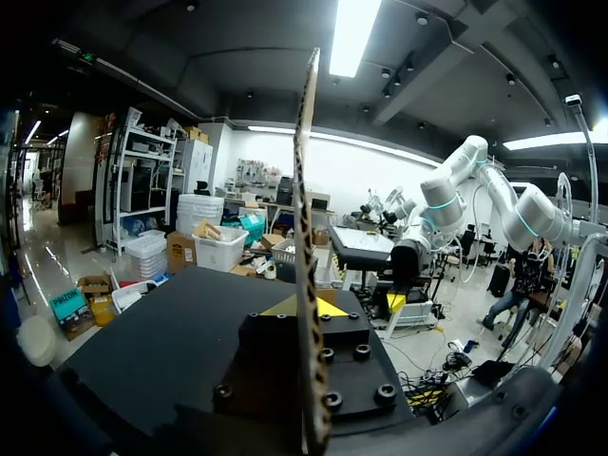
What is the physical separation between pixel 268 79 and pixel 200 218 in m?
3.321

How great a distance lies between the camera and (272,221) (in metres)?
4.391

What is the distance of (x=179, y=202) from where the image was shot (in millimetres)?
1664

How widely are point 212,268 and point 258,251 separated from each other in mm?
437

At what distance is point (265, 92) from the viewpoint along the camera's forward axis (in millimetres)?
3916

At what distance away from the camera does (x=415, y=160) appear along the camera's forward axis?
478.4 cm

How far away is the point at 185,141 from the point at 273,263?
3.478m

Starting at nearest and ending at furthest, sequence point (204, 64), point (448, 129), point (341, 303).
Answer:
point (341, 303) → point (204, 64) → point (448, 129)

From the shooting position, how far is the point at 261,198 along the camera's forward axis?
4.783 metres

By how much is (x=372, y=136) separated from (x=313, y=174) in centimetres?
174.0

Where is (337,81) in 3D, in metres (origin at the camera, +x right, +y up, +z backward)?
(0.576, 2.555, -2.926)

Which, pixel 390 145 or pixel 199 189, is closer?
pixel 199 189

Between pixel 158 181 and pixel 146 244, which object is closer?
pixel 146 244

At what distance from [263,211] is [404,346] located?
3.541 metres

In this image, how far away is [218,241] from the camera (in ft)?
3.685

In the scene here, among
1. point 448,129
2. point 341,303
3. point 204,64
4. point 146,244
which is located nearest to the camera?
point 341,303

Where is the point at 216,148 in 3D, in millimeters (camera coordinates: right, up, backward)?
(-2128, 1772, -4209)

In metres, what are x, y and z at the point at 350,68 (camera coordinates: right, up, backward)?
(0.454, 1.578, -1.571)

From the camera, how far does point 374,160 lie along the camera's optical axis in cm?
480.6

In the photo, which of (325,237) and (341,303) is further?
(325,237)

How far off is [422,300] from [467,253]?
4072 mm

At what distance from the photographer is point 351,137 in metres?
4.419

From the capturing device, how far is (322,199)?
15.233 feet
